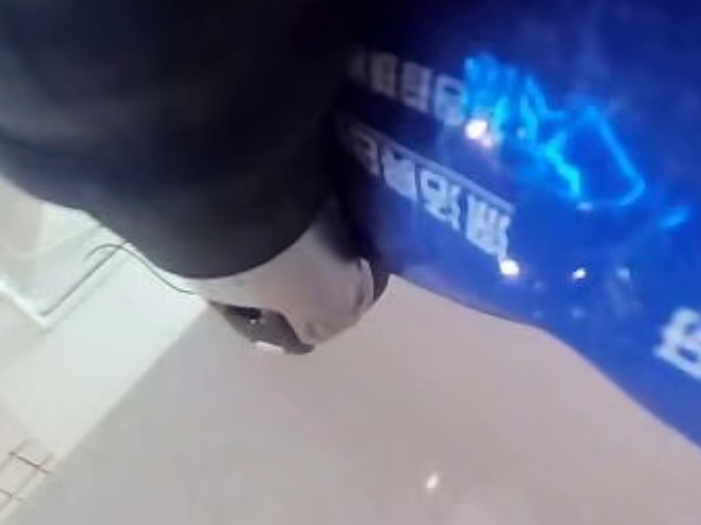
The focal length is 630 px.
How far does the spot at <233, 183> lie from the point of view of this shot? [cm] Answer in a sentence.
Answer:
In camera coordinates, the spot at <233, 183> has a depth of 7.4 cm.
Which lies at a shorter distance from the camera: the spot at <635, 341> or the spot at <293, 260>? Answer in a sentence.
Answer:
In the depth comparison of the spot at <635, 341> and the spot at <293, 260>, the closer one is the spot at <635, 341>.
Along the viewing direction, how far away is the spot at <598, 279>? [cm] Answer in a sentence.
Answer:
The camera sees the spot at <598, 279> at a depth of 6.6 cm.
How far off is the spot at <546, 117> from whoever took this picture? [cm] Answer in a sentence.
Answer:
From where the picture was taken, the spot at <546, 117> is about 6.4 cm away.
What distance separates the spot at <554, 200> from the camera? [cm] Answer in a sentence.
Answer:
The distance from the camera to the spot at <554, 200> is 6.7 cm.
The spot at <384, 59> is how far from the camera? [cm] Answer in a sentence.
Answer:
From the viewpoint of this photo, the spot at <384, 59> is 7.4 cm away.
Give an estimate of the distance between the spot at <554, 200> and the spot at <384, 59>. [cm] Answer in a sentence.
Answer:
The estimated distance from the spot at <384, 59> to the spot at <554, 200> is 2.6 cm.
